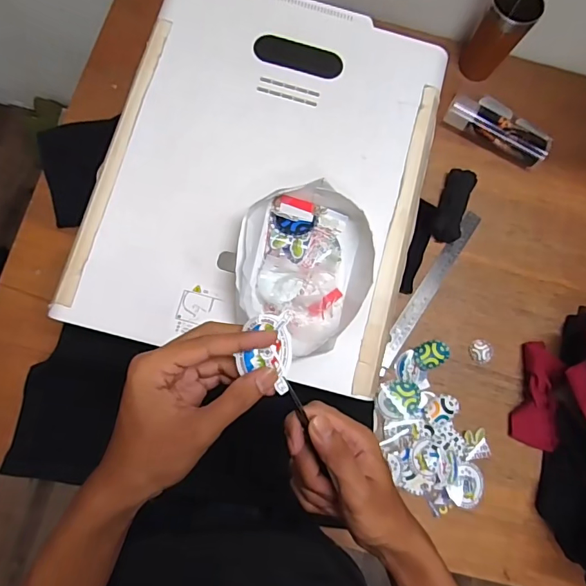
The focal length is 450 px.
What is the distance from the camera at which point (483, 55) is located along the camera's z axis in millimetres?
778

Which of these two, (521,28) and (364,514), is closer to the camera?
(364,514)

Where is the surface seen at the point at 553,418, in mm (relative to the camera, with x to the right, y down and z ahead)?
(402, 194, 701)

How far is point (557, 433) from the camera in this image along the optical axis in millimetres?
698

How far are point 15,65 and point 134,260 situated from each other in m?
1.643

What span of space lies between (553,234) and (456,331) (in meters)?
0.259

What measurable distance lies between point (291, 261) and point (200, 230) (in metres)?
0.119

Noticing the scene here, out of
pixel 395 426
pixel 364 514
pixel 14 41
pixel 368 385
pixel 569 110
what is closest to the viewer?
pixel 364 514

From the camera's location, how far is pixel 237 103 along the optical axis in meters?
0.597

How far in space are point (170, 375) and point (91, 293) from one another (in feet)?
0.943

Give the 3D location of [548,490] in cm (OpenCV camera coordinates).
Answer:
(39.2, 30.3, 69.7)

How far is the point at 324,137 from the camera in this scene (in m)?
0.601

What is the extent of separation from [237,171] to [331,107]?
0.524 ft

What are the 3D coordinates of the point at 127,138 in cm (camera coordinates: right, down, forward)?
(-21.1, -19.7, 58.0)

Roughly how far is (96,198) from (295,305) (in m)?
0.283

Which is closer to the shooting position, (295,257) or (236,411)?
(236,411)

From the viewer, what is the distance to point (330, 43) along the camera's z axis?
0.629 m

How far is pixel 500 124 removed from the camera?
2.541 ft

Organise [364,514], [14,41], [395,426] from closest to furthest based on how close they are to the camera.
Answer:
[364,514]
[395,426]
[14,41]

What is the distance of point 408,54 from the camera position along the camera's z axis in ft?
2.080

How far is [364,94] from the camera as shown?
0.617 metres

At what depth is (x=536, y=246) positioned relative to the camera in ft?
2.588

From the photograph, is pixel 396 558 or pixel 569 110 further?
pixel 569 110
